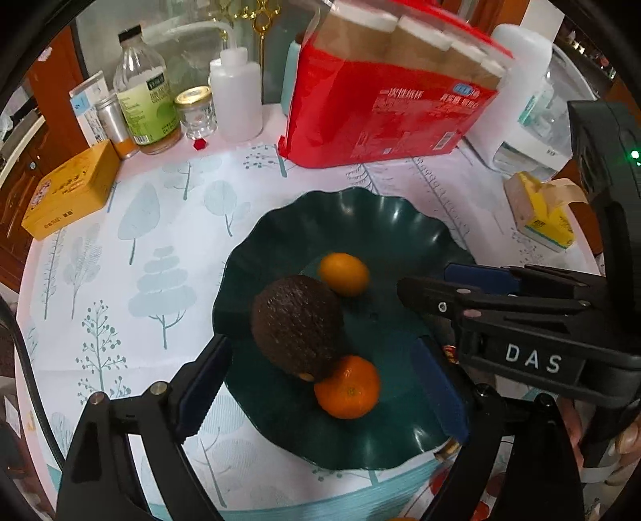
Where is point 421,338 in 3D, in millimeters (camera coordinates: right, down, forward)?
(47, 31, 103)

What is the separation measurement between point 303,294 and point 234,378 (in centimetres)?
7.7

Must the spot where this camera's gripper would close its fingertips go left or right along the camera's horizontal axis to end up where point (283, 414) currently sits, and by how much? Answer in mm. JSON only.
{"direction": "left", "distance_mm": 25}

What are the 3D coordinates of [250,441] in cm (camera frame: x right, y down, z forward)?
(-5.3, 13.1, 15.3)

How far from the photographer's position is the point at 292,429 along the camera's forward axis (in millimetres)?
145

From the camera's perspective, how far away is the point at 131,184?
9.48 inches

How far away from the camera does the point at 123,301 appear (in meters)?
0.182

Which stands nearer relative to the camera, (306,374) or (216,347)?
(216,347)

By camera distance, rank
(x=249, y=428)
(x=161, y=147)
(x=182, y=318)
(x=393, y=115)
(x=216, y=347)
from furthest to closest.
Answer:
(x=161, y=147) > (x=393, y=115) > (x=182, y=318) > (x=249, y=428) > (x=216, y=347)

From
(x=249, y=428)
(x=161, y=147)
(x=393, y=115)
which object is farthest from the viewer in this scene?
(x=161, y=147)

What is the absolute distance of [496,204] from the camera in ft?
0.980

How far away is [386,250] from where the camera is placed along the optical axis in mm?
228

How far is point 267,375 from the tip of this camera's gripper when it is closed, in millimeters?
64

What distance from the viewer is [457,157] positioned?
0.333 meters

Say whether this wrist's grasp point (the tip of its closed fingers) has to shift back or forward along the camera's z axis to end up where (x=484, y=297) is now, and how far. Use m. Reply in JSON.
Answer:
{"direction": "back", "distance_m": 0.045}

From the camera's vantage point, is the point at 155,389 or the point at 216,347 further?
the point at 216,347

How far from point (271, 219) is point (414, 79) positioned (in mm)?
190

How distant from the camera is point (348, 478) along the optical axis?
0.146 m

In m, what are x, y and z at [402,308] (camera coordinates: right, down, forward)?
(0.073, 0.032, 0.206)

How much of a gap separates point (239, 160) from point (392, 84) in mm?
195

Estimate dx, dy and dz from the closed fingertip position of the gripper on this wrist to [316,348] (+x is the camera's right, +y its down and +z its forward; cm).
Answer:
(-0.1, 0.9, 0.4)

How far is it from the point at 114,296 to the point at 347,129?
0.288 meters

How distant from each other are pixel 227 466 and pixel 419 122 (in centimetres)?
38.8

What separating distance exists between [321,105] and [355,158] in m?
0.096

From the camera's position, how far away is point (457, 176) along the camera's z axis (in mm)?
310

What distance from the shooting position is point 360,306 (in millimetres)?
203

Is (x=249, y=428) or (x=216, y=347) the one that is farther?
(x=249, y=428)
